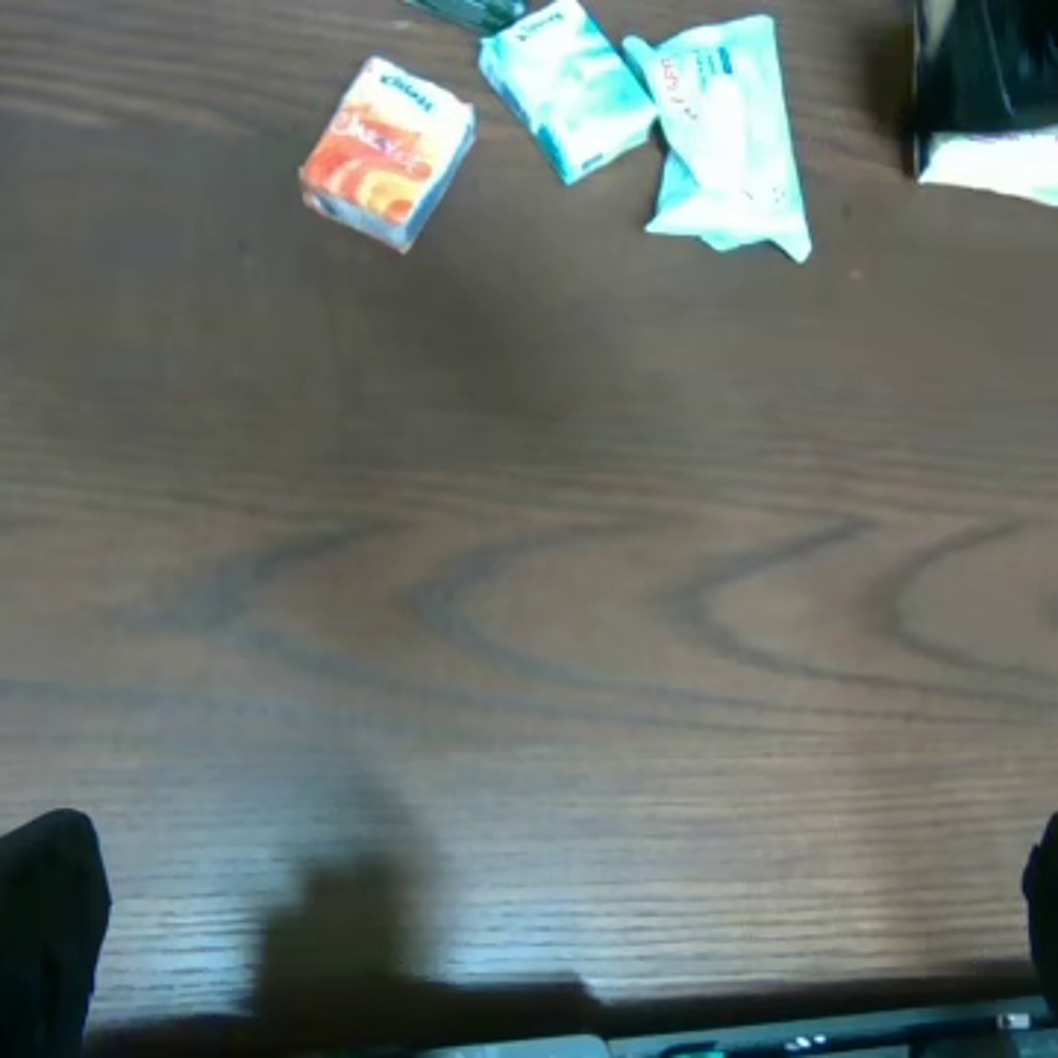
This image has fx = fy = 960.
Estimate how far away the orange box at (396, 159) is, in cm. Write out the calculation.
Real size ≈ 5.6 cm
Endpoints: (332, 121), (446, 189)
Apparent size = sqrt((446 - 332)^2 + (189 - 121)^2) = 133 px
Distance from the camera = focal length * real size / apparent size = 960 * 5.6 / 133 = 40.4 cm
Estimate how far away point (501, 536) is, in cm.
41.9
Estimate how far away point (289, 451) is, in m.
0.41
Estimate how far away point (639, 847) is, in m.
0.40
